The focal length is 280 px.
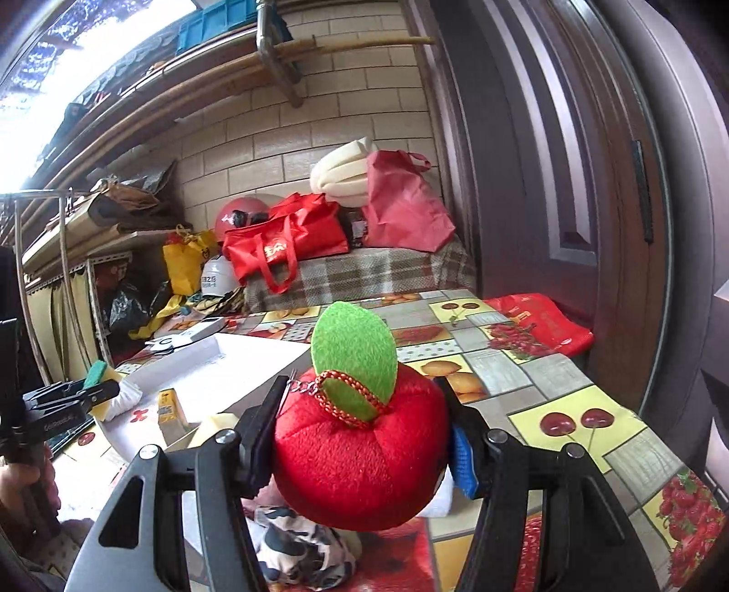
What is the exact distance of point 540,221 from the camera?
27.32 inches

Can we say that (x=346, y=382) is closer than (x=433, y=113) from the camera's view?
Yes

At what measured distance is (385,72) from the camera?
3.150 feet

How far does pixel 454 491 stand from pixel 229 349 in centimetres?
45.8

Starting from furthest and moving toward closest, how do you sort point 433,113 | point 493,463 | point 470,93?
point 433,113 → point 470,93 → point 493,463

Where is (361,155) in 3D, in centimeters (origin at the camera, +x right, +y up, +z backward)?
(-0.1, 49.4, -81.3)

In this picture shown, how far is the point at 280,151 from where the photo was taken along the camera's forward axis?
1.076 meters

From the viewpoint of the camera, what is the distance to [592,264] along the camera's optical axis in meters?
0.487

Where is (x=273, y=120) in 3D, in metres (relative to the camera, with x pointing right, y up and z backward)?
(-0.402, 0.863, -1.034)

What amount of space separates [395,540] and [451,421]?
0.428 ft

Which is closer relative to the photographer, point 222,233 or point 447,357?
point 447,357

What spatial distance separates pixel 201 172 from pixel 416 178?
40.29 inches

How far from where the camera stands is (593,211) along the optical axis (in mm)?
446

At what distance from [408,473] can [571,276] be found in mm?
755

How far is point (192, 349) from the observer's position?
463 millimetres

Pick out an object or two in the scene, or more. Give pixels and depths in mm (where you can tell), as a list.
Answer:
- spotted cloth (295, 546): 116 mm
- red plush apple (360, 460): 73 mm
- white box (254, 378)
- tissue pack (170, 408): 228 mm

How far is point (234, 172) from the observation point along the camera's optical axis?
3.601ft

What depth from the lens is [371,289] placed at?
0.858 metres
